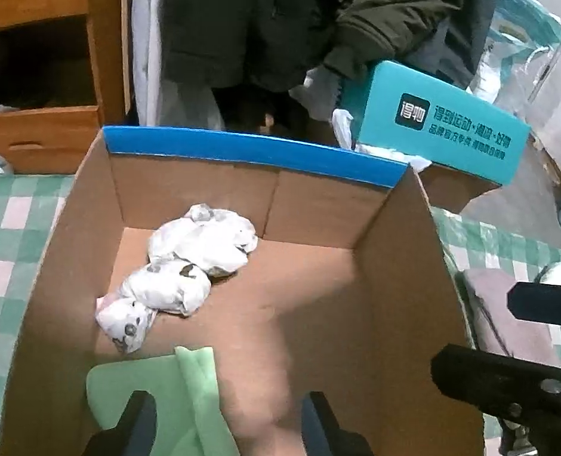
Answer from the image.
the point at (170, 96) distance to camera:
62.8 cm.
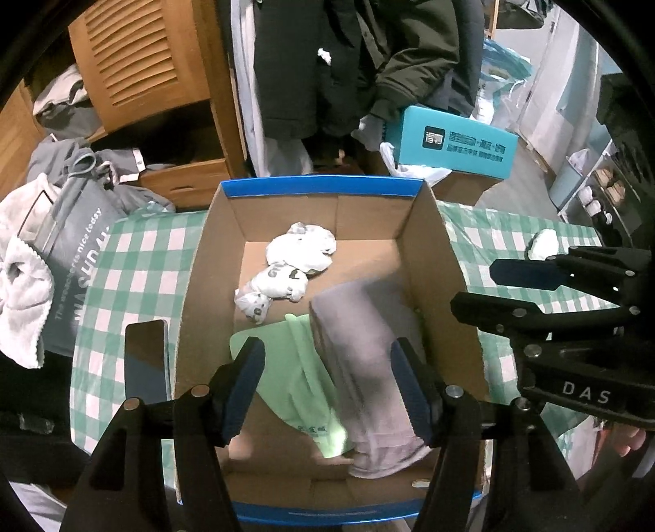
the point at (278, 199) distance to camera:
26.6 cm.
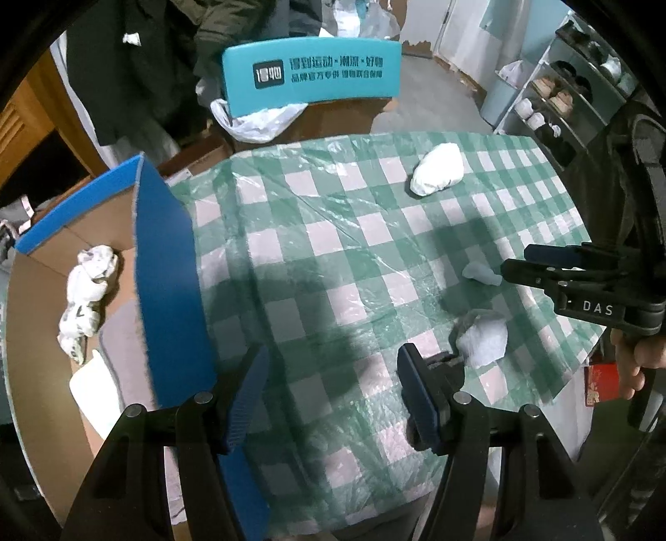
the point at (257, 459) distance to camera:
17.5 cm.
